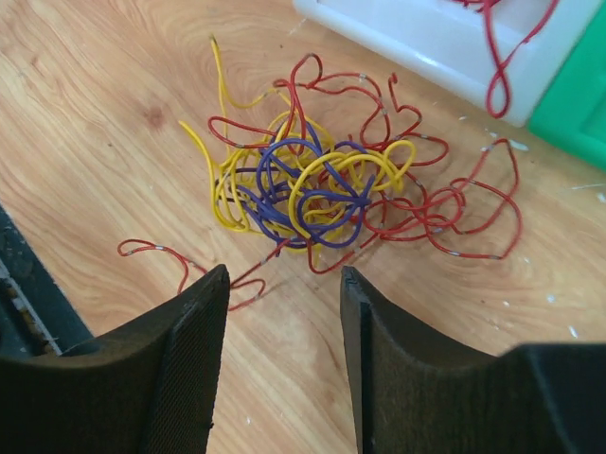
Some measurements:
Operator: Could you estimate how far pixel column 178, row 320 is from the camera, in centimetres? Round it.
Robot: About 9 centimetres.
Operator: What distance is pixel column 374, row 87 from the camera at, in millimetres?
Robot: The depth is 203 millimetres.
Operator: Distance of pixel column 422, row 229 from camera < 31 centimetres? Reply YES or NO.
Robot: YES
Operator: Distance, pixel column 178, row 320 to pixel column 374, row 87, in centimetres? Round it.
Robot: approx 16 centimetres
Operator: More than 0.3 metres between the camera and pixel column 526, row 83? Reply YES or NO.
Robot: NO
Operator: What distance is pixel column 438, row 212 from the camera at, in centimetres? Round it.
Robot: Roughly 18 centimetres.
